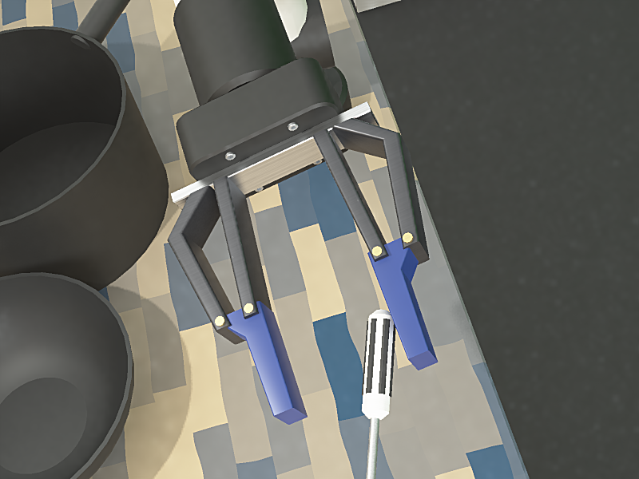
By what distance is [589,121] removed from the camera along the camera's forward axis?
5.158ft

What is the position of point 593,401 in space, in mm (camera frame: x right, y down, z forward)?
(374, 222, 1306)

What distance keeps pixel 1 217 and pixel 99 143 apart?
0.342 feet

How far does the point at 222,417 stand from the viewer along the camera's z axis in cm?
67.4

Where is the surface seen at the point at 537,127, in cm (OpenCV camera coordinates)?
(36.2, -18.6, 158.4)

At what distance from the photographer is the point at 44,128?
0.857 meters

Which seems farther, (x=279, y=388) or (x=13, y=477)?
(x=13, y=477)

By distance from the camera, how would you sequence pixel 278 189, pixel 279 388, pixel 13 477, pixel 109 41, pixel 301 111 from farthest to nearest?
pixel 109 41 → pixel 278 189 → pixel 13 477 → pixel 301 111 → pixel 279 388

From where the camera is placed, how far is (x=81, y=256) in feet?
2.343

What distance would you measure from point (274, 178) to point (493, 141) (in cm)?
114.9

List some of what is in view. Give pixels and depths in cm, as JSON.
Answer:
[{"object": "screwdriver", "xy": [377, 378], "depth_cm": 41.5}]

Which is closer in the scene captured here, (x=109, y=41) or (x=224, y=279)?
(x=224, y=279)

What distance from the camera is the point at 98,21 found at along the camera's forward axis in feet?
2.482

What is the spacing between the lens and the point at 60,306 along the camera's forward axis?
2.312ft

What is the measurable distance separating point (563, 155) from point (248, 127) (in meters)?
1.168

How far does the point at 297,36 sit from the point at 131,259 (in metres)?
0.218

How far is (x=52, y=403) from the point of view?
2.293 feet

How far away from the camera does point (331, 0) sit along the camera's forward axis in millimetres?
893
